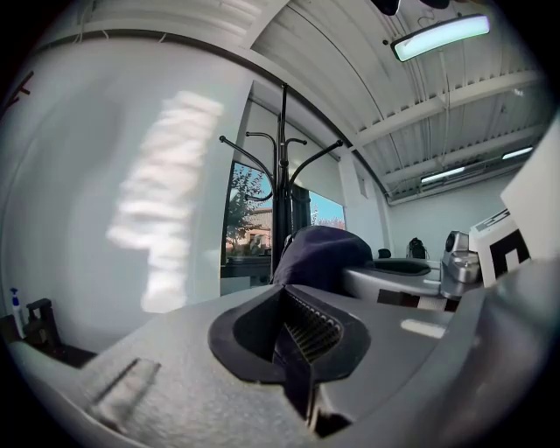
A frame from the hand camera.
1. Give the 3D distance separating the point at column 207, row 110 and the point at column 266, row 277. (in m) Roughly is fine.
1.1 m.
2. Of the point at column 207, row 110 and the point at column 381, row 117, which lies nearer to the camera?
The point at column 207, row 110.
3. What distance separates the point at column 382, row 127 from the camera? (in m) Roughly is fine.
1.4 m.
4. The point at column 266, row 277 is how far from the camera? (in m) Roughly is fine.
0.9 m.
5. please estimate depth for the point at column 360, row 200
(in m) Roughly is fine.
1.7 m.
